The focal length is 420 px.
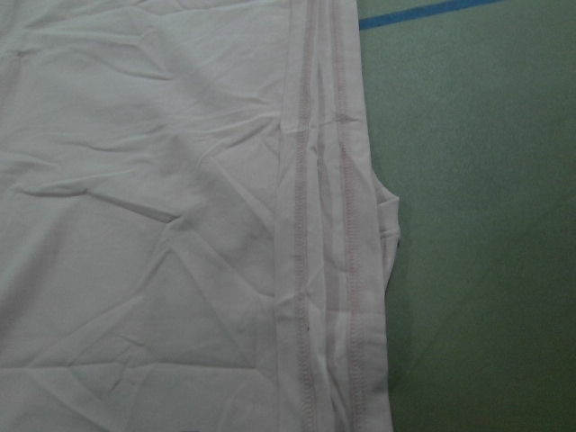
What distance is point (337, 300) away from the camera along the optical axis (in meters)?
0.232

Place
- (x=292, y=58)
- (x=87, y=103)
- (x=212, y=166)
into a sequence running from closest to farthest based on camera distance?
(x=212, y=166) < (x=292, y=58) < (x=87, y=103)

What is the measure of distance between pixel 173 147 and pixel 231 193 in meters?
0.059

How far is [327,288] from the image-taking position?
0.235m

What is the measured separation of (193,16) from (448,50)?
198 millimetres

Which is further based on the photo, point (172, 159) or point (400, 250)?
point (172, 159)

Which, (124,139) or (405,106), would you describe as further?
(124,139)

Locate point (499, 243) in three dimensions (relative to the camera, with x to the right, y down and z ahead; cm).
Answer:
(11.6, 1.6, 23.0)

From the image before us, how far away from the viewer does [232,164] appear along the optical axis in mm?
277

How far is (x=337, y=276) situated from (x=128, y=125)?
7.45 inches

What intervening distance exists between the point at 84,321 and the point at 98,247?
0.155 feet

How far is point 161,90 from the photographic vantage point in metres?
0.311

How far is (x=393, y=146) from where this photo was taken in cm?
26.2

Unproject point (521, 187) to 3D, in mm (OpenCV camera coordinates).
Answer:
(133, -16, 238)

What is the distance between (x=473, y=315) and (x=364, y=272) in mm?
60

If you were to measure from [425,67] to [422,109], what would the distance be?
0.110 feet

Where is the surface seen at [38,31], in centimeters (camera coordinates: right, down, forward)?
(-21.8, -15.9, 36.0)

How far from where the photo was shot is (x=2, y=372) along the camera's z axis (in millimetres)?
252

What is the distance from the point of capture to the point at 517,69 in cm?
26.6

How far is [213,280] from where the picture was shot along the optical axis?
0.250 meters

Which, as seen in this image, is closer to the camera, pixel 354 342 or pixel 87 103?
pixel 354 342

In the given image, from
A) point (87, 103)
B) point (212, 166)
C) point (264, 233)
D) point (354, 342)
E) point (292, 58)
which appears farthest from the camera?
point (87, 103)

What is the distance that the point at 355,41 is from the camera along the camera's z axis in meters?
0.294
